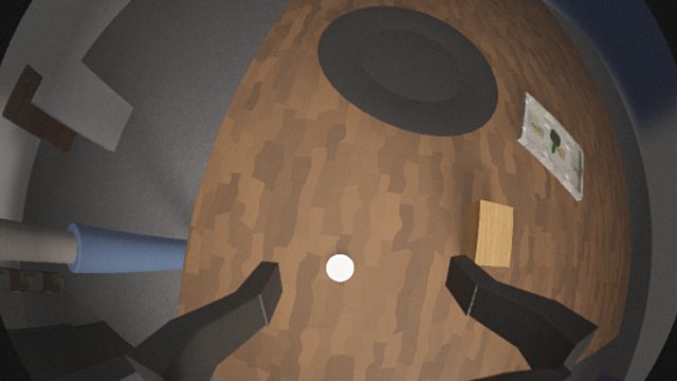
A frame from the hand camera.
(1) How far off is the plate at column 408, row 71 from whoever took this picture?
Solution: About 10.3in.
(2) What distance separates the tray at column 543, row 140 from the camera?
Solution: About 9.6in.
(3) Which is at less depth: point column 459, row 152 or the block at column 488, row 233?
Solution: The block at column 488, row 233.
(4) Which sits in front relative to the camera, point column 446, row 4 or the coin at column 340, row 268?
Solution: The coin at column 340, row 268.
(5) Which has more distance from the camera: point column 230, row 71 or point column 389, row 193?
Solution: Point column 230, row 71.
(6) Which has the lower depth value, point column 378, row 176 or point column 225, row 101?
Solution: Point column 378, row 176.
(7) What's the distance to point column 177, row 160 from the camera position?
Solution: About 35.1in.
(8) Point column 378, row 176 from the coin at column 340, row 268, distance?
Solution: About 3.9in.
